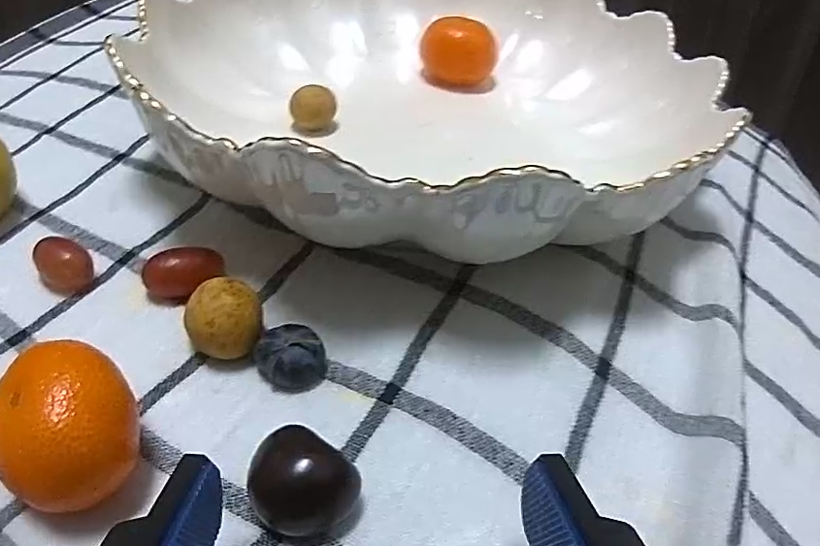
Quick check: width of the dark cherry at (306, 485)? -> 0.027 m
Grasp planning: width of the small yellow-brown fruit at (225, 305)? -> 0.025 m
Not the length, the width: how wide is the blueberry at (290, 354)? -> 0.021 m
